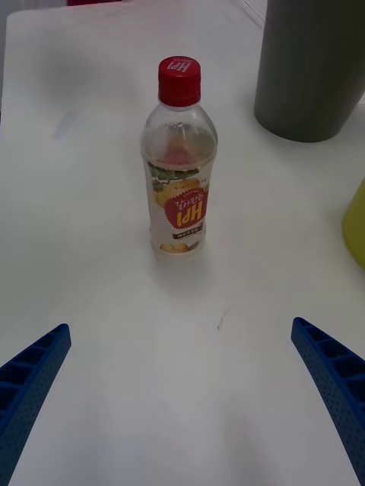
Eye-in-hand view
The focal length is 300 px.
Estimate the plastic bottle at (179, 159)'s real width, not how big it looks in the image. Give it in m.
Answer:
Close to 0.061 m.
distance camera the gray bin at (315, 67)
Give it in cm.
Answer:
That's 38.7 cm.
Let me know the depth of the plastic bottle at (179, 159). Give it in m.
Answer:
I'd say 0.236 m.
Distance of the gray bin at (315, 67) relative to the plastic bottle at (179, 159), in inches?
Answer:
Approximately 11.2 in.
